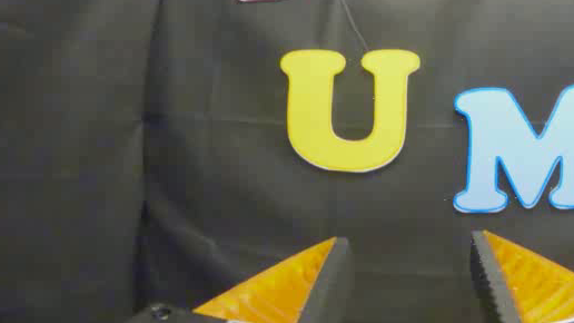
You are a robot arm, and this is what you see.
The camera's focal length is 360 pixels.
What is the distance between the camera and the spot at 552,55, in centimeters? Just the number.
61.5
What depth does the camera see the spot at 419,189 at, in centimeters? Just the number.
77.2
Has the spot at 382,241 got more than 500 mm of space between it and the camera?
yes
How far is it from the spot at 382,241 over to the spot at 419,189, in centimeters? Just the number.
17.0
